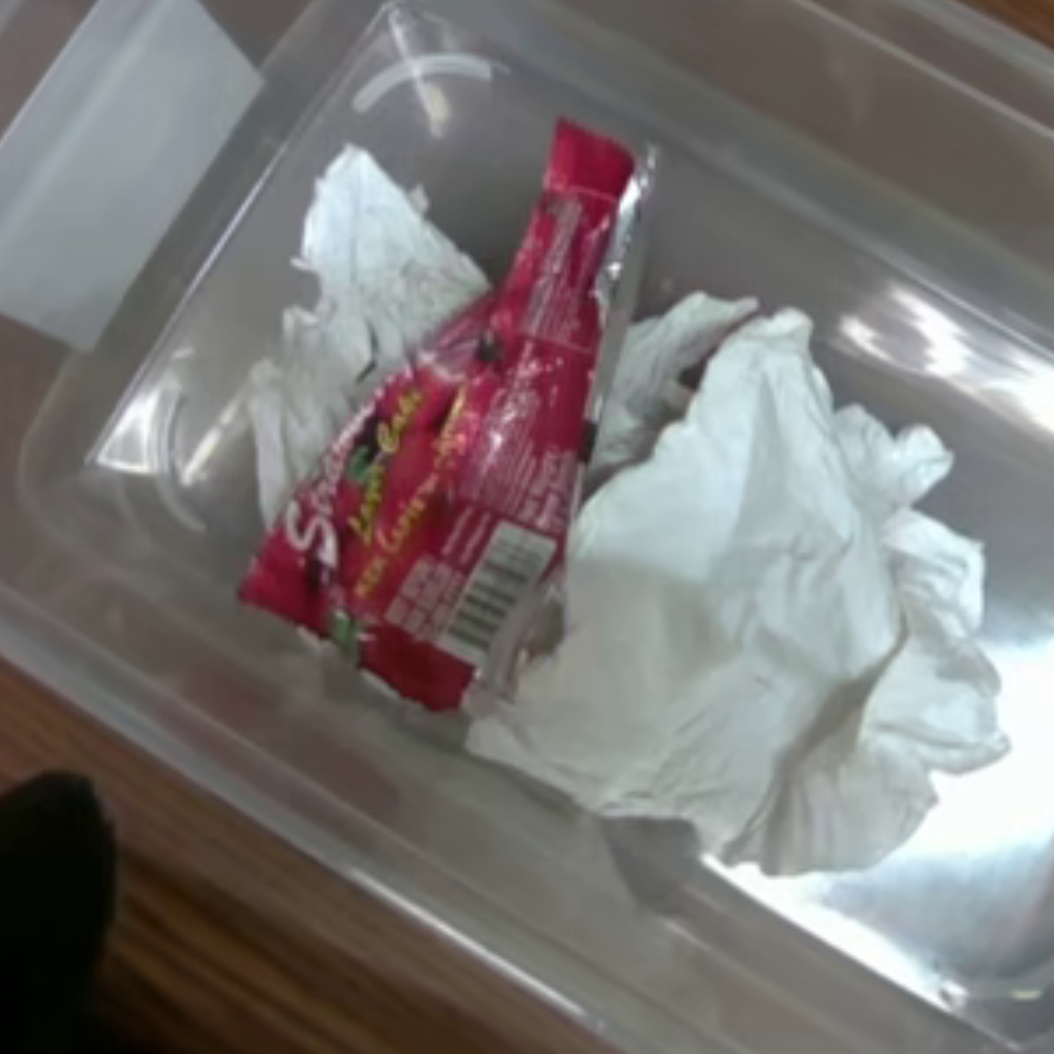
* **the napkin width estimate (inches):** 4.1
* **the napkin range from camera (inches):** 10.4
